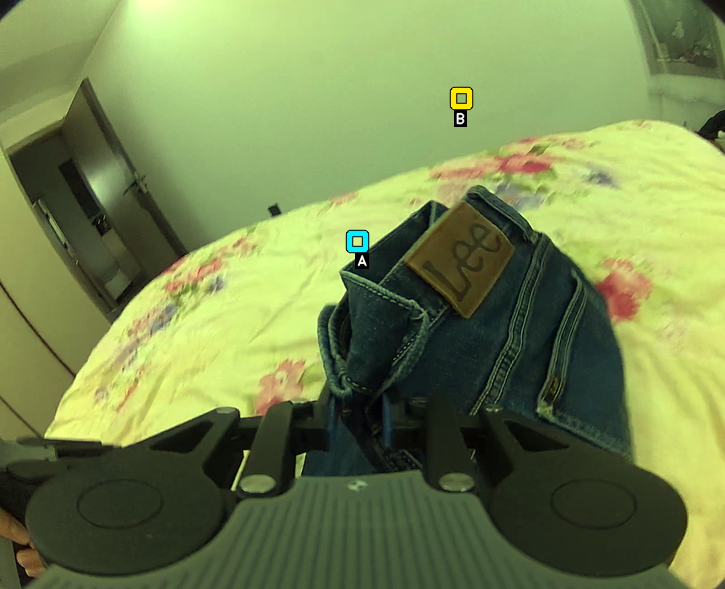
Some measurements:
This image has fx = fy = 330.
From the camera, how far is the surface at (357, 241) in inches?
24.4

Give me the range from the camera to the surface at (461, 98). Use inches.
56.0

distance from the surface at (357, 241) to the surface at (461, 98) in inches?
52.1

